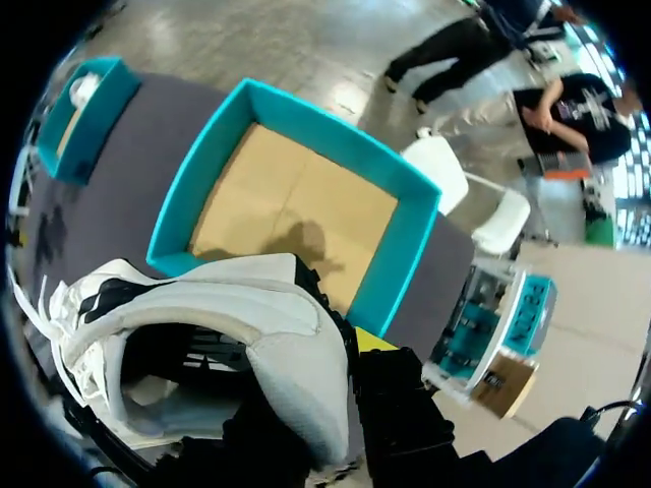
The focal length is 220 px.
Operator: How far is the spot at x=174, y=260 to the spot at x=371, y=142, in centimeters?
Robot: approx. 35.2 cm
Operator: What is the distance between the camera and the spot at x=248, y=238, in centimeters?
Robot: approx. 37.4 cm
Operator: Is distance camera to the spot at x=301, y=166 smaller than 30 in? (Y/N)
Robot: Y
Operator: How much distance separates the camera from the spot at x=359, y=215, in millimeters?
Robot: approx. 431 mm
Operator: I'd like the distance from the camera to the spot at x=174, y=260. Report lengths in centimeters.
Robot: approx. 26.2 cm
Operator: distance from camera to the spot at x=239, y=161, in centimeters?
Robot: approx. 35.1 cm
